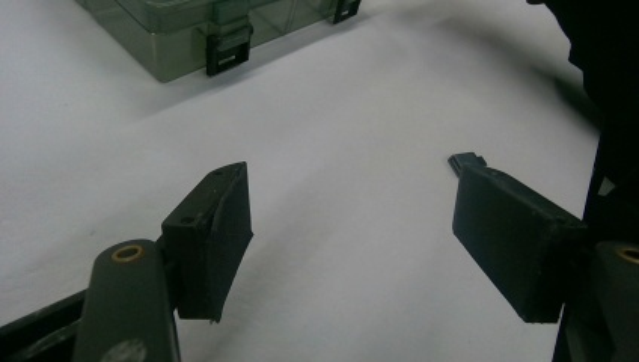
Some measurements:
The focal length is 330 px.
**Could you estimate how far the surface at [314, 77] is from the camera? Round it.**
~21 cm

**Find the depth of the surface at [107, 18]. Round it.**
~17 cm

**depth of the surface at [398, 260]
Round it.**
~16 cm

